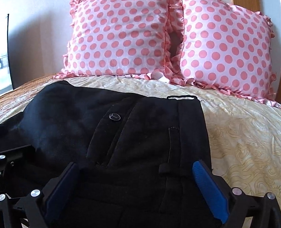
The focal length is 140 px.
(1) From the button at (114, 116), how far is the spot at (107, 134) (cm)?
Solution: 3.6
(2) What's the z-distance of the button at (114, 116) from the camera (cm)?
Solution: 17.0
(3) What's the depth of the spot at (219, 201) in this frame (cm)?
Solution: 6.2
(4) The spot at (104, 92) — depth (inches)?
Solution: 9.2
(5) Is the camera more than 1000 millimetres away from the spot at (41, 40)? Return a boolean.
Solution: false
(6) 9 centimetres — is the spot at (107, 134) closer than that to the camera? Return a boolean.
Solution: false
